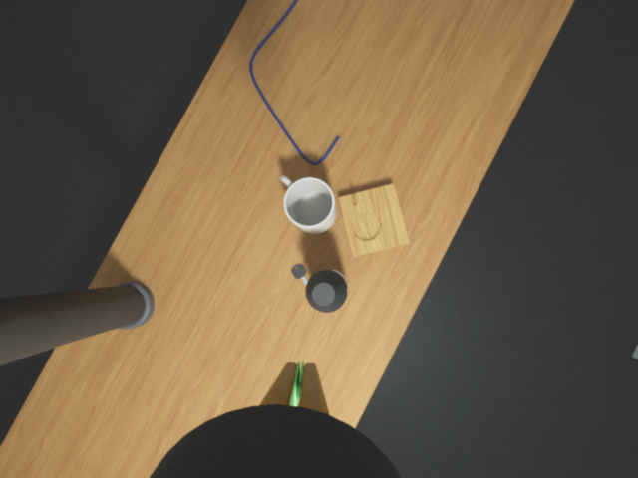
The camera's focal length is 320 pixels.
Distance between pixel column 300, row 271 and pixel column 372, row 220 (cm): 16.3
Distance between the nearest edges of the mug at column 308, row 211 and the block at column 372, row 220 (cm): 0.8
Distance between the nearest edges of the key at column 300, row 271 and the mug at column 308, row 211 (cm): 6.1
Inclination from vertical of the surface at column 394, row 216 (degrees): 90
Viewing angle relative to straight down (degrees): 7
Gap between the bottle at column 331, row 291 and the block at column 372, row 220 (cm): 3.6
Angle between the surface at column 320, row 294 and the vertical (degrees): 90
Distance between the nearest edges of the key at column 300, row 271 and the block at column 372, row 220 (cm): 9.1
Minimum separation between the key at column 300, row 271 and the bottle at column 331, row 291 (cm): 1.0
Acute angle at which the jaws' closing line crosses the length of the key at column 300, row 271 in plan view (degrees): 56
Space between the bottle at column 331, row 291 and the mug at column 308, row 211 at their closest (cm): 7.0
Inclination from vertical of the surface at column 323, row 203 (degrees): 89
